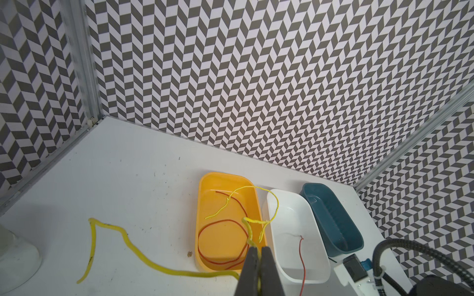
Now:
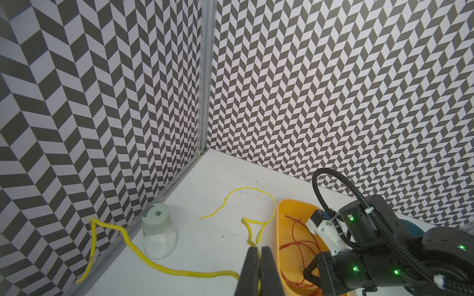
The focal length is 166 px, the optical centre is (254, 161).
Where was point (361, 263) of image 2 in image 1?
moved
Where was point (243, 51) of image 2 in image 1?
out of view
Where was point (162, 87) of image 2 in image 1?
out of view
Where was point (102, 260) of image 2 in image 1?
out of view
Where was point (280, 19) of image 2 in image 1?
out of view
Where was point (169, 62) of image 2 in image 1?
out of view
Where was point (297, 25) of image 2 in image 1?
out of view
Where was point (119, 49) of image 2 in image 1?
out of view
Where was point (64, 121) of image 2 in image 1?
out of view
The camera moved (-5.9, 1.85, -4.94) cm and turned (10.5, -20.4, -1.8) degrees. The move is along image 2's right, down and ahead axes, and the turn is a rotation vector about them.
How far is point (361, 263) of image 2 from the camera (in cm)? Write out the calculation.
In image 1: it moved, so can't triangulate
Estimated depth ≈ 25.4 cm
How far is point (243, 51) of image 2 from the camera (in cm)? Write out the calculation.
In image 1: out of view, so can't triangulate
Estimated depth ≈ 59.3 cm
